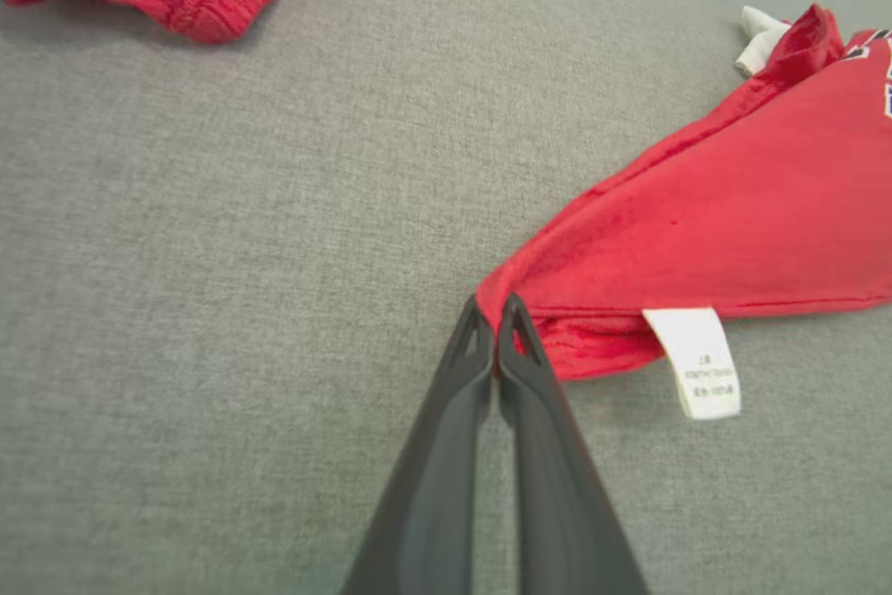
Could you tell me how long the label is in the real world (centimeters)? A rough figure will do. Use a full sentence. Answer: Measured along its longest side, the label is about 3 cm.
The label or the red cloth, farther from camera? Use a full sentence. Answer: Out of the label and the red cloth, the one further from the camera is the red cloth.
